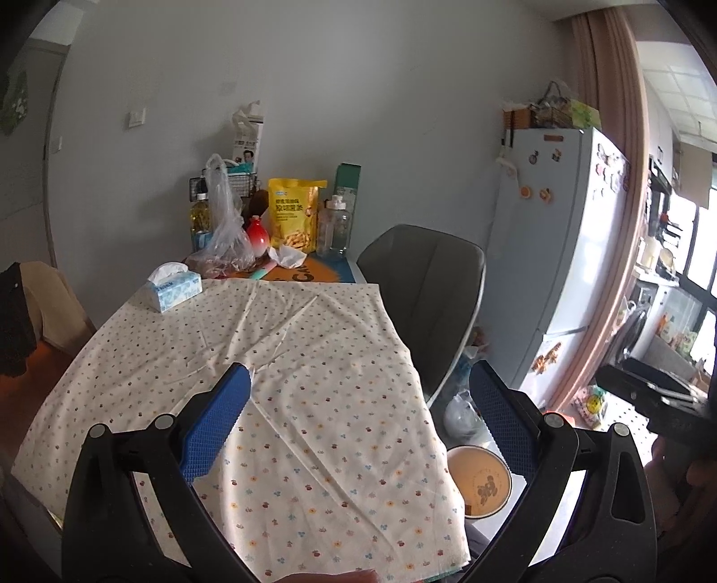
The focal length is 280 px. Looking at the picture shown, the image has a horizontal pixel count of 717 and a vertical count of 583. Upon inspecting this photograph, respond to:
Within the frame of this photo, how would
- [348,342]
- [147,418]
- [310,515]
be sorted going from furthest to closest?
[348,342]
[147,418]
[310,515]

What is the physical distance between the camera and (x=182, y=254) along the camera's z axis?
3.638 feet

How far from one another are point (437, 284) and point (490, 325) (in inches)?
23.68

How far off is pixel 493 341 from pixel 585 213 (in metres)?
0.775

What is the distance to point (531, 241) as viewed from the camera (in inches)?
39.74

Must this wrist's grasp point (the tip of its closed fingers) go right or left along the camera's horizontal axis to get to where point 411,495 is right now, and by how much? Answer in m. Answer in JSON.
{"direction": "right", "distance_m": 0.064}

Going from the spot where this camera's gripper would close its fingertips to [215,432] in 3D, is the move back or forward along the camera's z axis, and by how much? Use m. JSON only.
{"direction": "back", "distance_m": 0.053}

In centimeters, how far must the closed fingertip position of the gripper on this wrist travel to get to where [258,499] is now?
25.4

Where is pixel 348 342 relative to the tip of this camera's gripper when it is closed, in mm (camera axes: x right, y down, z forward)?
(-18, 76, 414)

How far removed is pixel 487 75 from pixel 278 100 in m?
1.020

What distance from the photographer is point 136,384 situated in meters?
0.329

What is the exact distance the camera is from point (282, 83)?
89.1 centimetres

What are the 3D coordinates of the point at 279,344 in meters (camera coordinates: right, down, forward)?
(-0.151, 0.110, 0.509)

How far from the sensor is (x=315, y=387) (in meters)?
0.418

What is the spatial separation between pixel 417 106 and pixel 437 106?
9.7 centimetres

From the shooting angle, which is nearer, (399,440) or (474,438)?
(399,440)

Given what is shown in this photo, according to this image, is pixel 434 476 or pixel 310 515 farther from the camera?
pixel 434 476

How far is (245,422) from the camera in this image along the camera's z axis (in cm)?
33.0

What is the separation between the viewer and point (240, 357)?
44.8 cm

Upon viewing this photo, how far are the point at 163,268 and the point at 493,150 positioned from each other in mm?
1420

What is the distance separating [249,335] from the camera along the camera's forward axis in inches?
20.43

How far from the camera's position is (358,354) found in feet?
1.680

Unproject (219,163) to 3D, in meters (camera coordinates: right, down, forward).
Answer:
(-0.419, -0.374, 0.696)

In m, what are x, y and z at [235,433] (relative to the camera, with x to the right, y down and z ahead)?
(-0.166, 0.197, 0.308)

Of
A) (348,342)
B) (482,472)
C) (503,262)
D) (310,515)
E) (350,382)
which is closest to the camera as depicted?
(310,515)

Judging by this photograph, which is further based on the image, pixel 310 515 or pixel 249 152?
pixel 249 152

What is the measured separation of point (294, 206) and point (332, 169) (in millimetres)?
294
